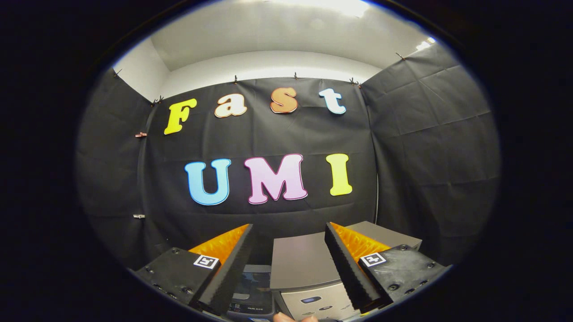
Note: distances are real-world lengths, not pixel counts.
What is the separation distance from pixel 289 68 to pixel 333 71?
0.413 meters

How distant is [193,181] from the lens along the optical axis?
76.1cm

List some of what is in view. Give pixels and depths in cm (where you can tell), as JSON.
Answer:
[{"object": "grey box-shaped washing machine", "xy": [304, 264], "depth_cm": 28.7}, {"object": "darker machine", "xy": [253, 288]}]

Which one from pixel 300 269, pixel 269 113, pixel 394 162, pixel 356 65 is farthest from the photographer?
pixel 356 65

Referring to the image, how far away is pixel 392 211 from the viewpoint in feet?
2.459

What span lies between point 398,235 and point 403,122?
0.758 meters

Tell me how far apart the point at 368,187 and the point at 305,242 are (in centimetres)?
66.9

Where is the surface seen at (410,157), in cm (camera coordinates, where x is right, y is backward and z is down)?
(70.6, -65.1, -6.5)

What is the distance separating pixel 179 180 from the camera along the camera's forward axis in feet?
2.456

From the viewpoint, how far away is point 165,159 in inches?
29.78

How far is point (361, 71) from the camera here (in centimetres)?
108.4

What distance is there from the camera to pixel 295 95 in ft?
3.140

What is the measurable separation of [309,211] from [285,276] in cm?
59.1

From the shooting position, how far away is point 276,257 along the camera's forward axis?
33.2 centimetres

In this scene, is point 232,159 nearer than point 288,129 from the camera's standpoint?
Yes

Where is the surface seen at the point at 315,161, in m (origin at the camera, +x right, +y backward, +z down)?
(0.152, -0.875, -0.038)

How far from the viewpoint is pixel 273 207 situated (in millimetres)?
796

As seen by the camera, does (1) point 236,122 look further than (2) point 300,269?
Yes
